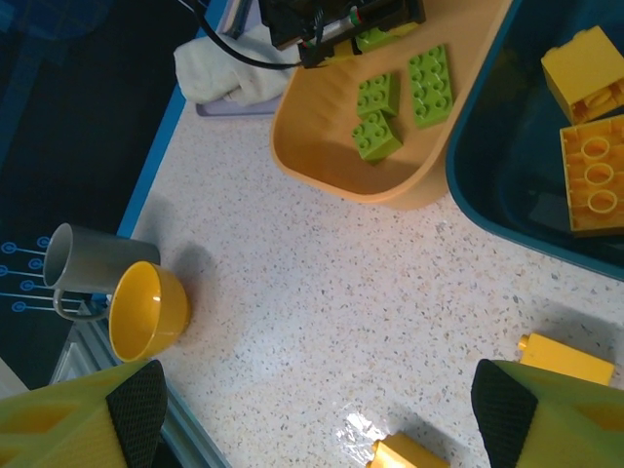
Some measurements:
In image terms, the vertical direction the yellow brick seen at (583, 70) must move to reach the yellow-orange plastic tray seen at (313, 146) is down.
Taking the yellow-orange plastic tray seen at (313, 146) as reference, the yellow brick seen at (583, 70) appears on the right side in the photo.
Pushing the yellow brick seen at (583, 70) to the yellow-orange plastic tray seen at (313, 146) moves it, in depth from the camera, farther
